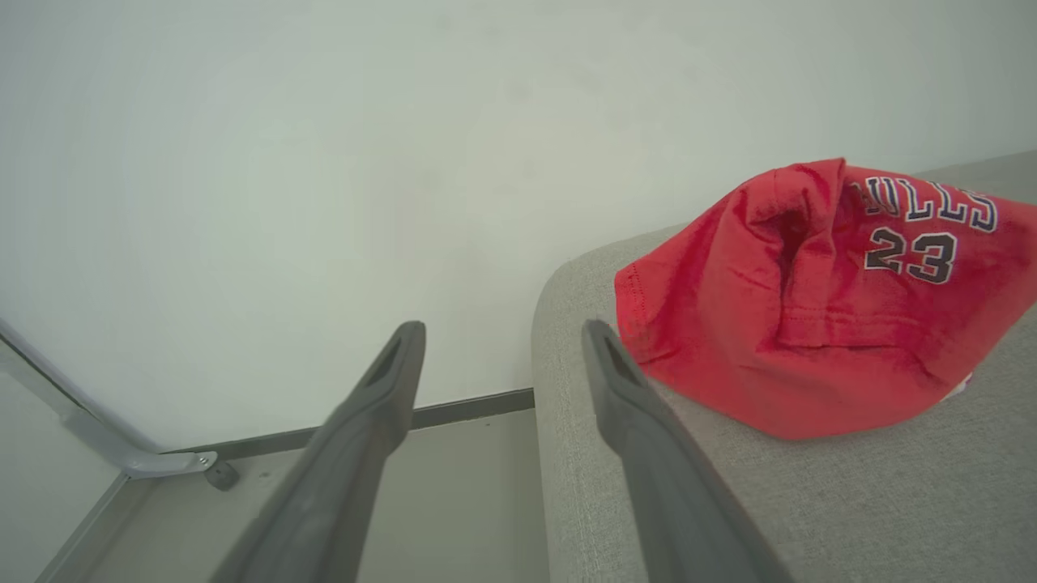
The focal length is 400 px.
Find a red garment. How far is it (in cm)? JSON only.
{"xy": [815, 310], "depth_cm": 19.1}
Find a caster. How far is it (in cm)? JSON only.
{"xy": [221, 474], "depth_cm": 73.1}
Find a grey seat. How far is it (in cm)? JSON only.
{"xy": [898, 503], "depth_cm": 18.3}
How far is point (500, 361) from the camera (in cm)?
66.6
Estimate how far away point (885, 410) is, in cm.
18.7
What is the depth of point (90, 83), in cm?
40.7
